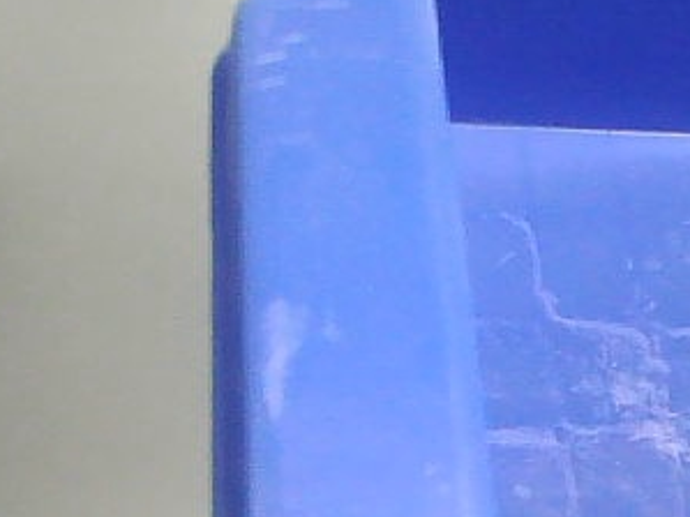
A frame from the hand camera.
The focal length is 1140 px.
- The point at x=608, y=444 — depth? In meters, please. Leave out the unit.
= 0.287
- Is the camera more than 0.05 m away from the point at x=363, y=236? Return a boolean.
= true
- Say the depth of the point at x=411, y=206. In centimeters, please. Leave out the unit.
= 9.6
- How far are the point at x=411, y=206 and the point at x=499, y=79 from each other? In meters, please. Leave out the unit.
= 0.209
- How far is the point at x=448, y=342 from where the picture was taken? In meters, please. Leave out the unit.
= 0.091
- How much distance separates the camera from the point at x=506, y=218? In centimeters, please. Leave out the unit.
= 30.9
